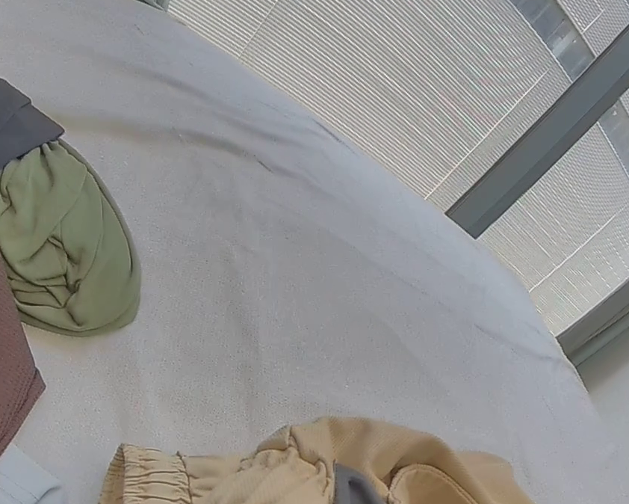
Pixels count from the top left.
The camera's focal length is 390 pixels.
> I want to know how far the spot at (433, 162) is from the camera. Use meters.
1.40 m
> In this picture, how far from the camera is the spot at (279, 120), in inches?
31 in
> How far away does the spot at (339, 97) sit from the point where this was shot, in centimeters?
121 cm
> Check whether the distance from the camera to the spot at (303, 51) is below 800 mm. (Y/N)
N
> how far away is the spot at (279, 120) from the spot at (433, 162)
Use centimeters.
80 cm
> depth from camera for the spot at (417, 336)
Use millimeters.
495 mm
